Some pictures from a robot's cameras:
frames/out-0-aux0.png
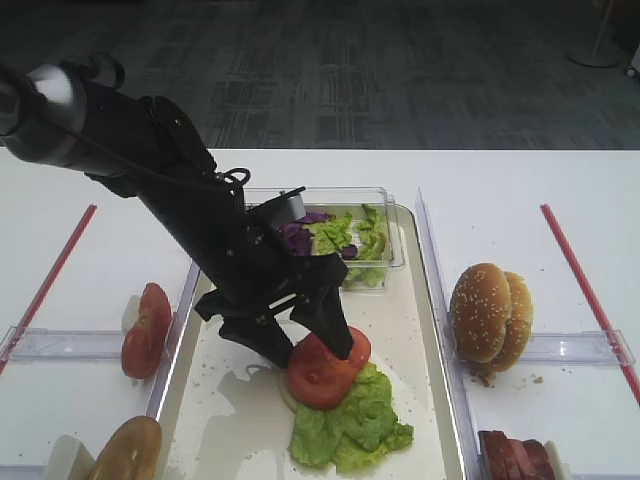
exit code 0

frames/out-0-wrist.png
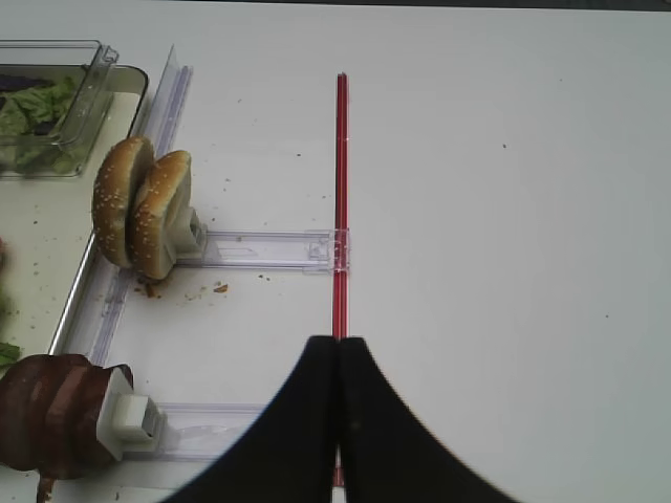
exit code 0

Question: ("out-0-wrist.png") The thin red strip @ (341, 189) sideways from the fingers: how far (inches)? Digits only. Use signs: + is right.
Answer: +0.2

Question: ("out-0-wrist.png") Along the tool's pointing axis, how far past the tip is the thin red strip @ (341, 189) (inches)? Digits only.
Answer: 12.3

